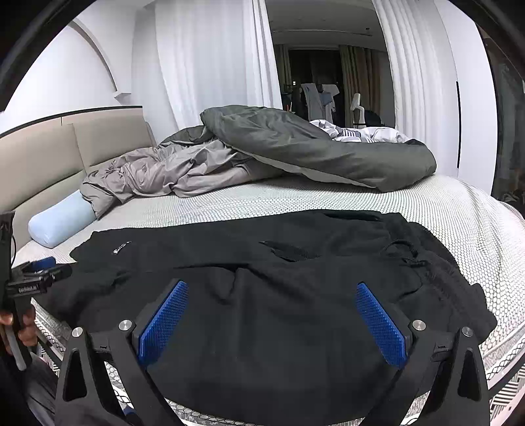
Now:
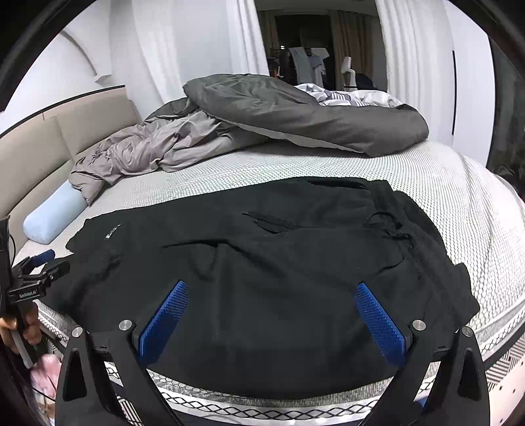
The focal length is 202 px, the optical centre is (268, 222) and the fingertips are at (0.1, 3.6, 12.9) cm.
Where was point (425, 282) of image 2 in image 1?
[445, 303]
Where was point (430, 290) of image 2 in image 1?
[450, 309]
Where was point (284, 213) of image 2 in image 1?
[300, 243]
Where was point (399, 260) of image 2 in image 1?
[418, 285]
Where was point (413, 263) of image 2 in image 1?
[432, 287]
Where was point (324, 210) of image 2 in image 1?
[340, 241]
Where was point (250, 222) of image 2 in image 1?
[266, 251]
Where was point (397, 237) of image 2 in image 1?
[414, 265]
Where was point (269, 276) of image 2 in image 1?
[291, 301]
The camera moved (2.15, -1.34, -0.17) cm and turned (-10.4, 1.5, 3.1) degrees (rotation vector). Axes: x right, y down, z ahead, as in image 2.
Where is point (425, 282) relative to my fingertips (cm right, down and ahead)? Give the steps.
Same point in image 1: (445, 303)
Lens distortion: too large to triangulate
Estimated depth ~ 15.0 cm
Right of the camera ~ 15.8 cm
Down from the camera ~ 6.1 cm
Offset = (right, down, depth) - fingertips = (15.8, 6.1, 15.0) - (0.1, 3.6, 12.9) = (15.7, 2.5, 2.1) cm
Is that point where the fingertips would close? no
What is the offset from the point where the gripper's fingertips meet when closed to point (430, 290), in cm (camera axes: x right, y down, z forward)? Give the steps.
Same point in image 1: (450, 309)
Lens distortion: too large to triangulate
Estimated depth ~ 14.1 cm
Right of the camera ~ 15.8 cm
Down from the camera ~ 6.7 cm
Offset = (right, down, depth) - fingertips = (15.8, 6.7, 14.1) - (0.1, 3.6, 12.9) = (15.7, 3.1, 1.2) cm
Is that point where the fingertips would close? no
